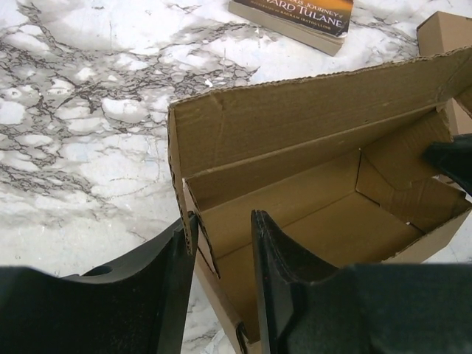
Would the test x > width / 2 evaluate to true for the book seen at 317,23?
(A) yes (B) no
(A) yes
If this photo were rotated 180 degrees, would the cardboard box seen at 371,184 end up right of centre?
(A) yes (B) no
(B) no
